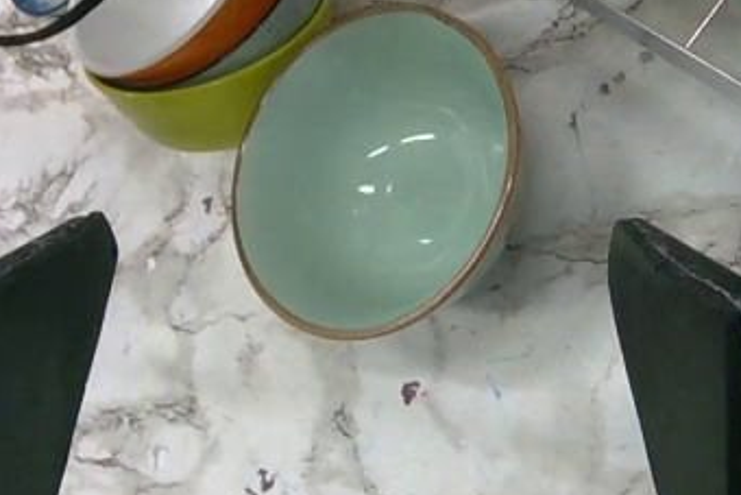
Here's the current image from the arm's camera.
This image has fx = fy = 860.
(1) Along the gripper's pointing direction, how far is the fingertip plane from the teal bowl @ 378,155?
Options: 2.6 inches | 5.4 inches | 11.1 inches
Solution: 5.4 inches
